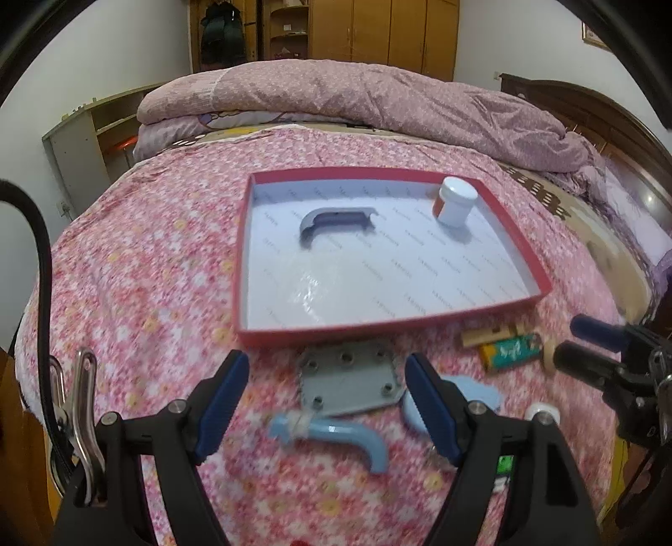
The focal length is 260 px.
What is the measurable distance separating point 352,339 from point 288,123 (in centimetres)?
67.1

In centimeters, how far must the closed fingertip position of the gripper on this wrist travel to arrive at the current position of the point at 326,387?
3.8

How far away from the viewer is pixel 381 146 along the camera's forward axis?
437mm

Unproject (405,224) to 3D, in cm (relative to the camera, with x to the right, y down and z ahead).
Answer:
(8.1, -6.4, 24.7)

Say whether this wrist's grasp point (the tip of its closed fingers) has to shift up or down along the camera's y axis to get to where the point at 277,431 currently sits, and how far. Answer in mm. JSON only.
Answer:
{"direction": "down", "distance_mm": 47}

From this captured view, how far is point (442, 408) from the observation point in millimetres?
75

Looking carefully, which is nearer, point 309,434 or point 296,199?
point 309,434

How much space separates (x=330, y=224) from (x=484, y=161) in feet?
1.56

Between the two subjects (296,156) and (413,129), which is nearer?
(296,156)

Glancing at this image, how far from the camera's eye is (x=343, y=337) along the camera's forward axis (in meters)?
0.16

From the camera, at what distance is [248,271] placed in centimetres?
20.1

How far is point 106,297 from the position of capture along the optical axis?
0.527 ft

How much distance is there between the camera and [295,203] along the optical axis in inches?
9.98

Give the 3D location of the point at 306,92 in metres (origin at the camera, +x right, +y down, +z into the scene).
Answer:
(-0.053, -0.530, 0.551)

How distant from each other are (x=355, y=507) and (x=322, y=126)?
2.446ft

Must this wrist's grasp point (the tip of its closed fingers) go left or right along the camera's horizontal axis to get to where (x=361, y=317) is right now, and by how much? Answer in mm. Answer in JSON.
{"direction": "right", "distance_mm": 26}

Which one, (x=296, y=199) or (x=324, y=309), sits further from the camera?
(x=296, y=199)

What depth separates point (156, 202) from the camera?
0.869 feet

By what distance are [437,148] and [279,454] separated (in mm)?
610

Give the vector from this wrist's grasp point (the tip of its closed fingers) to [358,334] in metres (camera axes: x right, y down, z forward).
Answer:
(0.021, -0.005, 0.030)

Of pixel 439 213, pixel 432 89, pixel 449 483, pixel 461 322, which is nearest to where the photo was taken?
pixel 449 483

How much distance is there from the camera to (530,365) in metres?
0.17

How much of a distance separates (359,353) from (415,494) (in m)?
0.11

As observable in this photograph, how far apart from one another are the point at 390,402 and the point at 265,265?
141 millimetres

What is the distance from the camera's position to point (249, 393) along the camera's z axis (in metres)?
0.15

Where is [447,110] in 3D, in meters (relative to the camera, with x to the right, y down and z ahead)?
(0.356, -0.518, 0.560)

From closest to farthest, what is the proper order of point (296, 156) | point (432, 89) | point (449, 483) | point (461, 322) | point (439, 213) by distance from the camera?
point (449, 483) → point (461, 322) → point (439, 213) → point (296, 156) → point (432, 89)
